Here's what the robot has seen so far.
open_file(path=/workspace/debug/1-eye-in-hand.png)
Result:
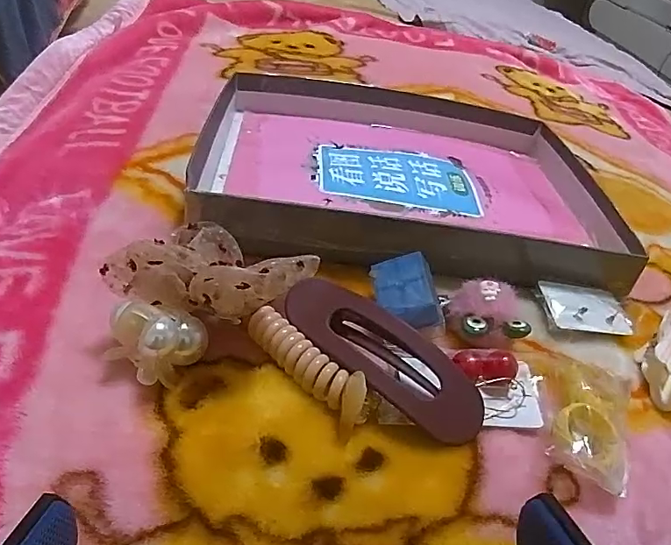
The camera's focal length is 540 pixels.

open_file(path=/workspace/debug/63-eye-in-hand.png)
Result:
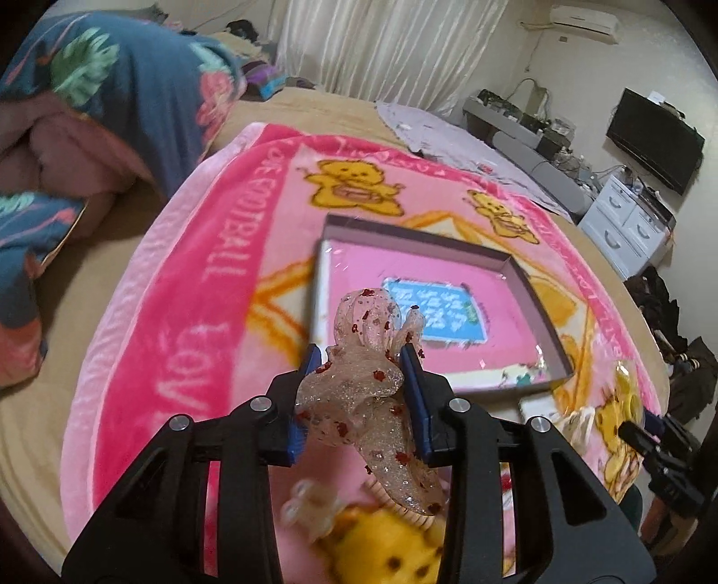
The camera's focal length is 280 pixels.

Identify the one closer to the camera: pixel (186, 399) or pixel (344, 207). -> Pixel (186, 399), by the look of it.
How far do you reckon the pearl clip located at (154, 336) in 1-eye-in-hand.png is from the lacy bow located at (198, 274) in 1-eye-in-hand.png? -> 1.4 in
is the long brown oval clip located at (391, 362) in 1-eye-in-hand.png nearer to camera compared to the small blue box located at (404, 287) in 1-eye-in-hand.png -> Yes
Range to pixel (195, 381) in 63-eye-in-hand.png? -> 7.5 in or so.
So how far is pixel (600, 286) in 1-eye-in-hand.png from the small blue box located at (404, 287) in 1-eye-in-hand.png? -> Estimated: 6.2 in.
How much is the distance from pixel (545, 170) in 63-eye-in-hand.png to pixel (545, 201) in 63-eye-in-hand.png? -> 43.1 in
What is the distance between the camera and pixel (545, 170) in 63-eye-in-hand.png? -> 62.2 in or so.
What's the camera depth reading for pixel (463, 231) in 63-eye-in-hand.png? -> Somewhere near 18.9 in.
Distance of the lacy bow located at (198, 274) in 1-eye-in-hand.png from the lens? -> Around 9.4 in.
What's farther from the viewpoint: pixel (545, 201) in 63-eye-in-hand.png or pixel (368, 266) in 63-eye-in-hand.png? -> pixel (545, 201) in 63-eye-in-hand.png
